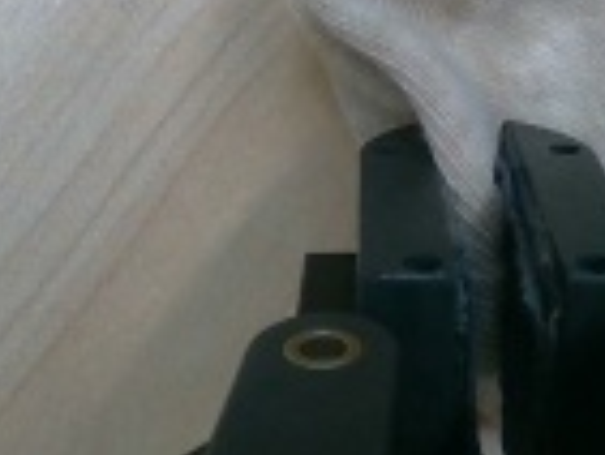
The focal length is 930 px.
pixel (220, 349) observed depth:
10.8 centimeters
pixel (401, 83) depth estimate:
9.3 centimeters
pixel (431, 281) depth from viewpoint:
7.6 centimeters
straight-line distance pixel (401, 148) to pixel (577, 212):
2.1 centimeters
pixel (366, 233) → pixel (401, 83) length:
1.9 centimeters
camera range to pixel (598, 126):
9.7 centimeters
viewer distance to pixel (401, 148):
9.5 centimeters
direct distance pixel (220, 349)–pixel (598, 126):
4.9 centimeters
